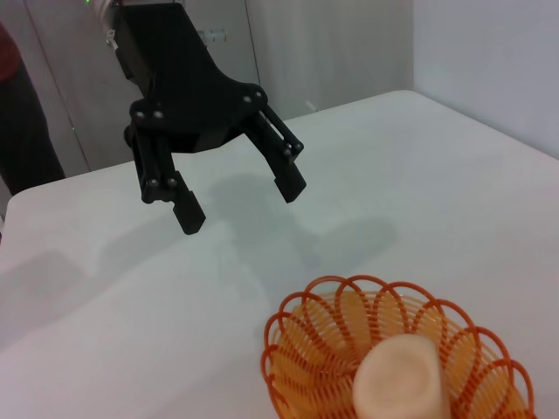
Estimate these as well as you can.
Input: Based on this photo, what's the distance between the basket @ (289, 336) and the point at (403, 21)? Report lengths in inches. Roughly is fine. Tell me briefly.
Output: Around 27 inches, point to point.
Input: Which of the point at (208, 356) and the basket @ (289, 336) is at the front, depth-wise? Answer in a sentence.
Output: The basket @ (289, 336) is closer to the camera.
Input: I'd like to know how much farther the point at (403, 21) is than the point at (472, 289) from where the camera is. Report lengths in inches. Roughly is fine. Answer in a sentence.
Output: The point at (403, 21) is farther by 17 inches.
